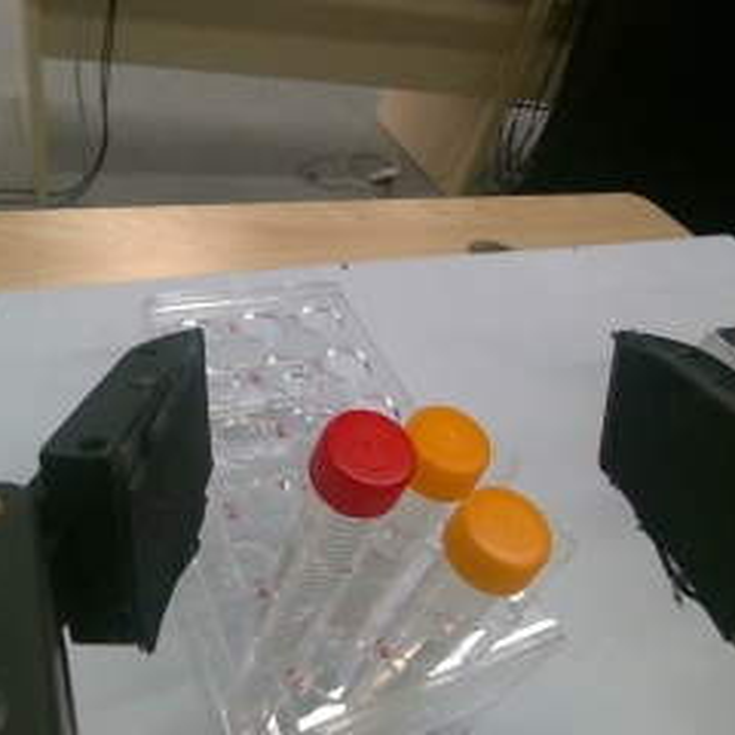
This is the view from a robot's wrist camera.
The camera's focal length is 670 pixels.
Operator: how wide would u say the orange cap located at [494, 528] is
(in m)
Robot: 0.02 m wide.
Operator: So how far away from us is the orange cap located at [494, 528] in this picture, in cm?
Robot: Roughly 14 cm from the viewpoint.
